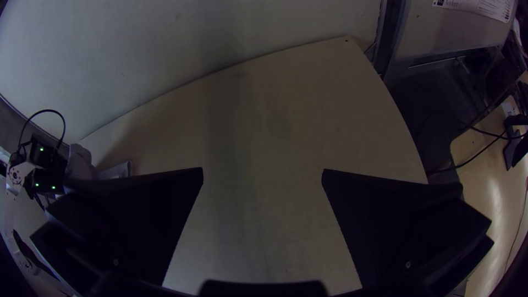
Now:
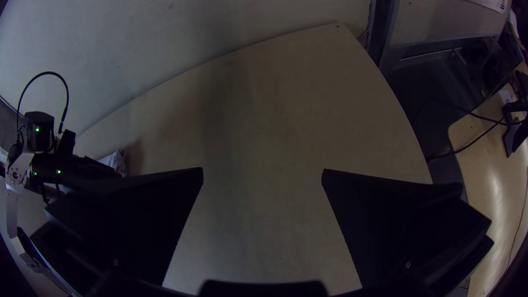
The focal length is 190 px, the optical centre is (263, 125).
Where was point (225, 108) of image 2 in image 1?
[230, 122]
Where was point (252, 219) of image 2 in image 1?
[255, 234]
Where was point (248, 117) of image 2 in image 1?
[253, 133]
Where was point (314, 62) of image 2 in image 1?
[320, 78]
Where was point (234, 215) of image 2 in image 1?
[238, 229]
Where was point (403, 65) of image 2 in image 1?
[408, 77]
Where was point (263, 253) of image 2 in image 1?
[265, 266]
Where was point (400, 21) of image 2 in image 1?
[407, 34]
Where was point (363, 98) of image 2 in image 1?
[368, 118]
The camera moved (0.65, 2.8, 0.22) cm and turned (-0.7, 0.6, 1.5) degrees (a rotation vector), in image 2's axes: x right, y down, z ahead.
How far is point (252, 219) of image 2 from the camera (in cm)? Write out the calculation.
Same point in image 1: (255, 234)
Lens distortion: too large to triangulate
Depth ≈ 28.3 cm
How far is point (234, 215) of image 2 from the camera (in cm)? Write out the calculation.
Same point in image 1: (238, 229)
Lens distortion: too large to triangulate
Depth ≈ 29.2 cm
